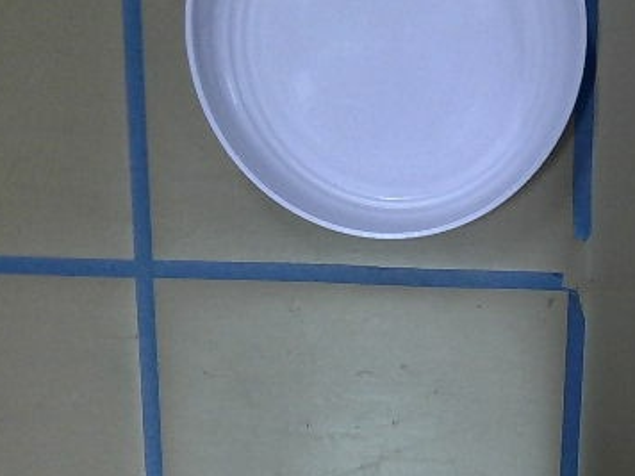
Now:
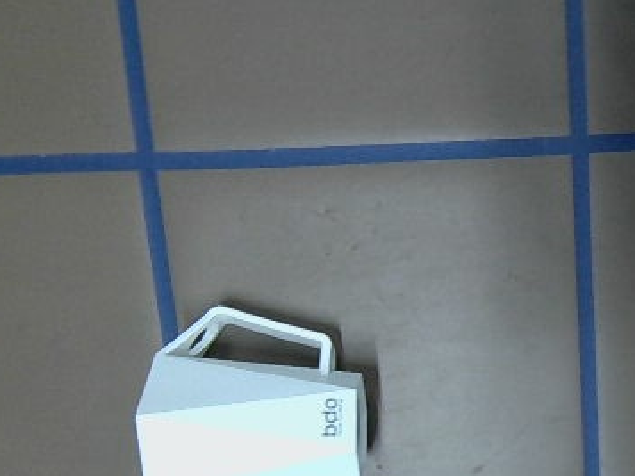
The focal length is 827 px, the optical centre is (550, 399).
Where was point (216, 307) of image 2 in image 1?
out of view
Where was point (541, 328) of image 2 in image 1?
[104, 447]
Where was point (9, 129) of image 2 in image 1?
out of view
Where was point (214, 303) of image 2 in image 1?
out of view
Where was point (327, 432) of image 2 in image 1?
out of view
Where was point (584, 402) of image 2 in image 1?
out of view
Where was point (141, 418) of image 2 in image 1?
out of view
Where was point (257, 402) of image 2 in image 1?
out of view
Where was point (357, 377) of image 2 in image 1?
out of view
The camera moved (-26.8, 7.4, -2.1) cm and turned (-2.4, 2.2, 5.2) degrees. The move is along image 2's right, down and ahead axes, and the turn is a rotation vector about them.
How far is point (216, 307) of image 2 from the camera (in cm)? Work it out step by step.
Match in image 1: out of view, so can't triangulate
Depth by eye ≈ 46.3 cm
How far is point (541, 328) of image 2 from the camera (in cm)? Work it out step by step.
Match in image 1: (104, 447)
Lens distortion: small
Corrected for the turn = (104, 447) rotated by (2.4, -2.2, -5.2) degrees = (68, 455)
Shift in x = 68 − 541 = -473 px
Pixels from centre = 68 − 550 = -482 px
Depth = (focal length × move right − pixels from centre × move ahead) ÷ shift = (827 × (-26.8) − (-482) × (-2.1)) ÷ (-473) = (-22163.6 − 1012.2) ÷ (-473) = -23175.8 ÷ (-473) = 49.0 cm
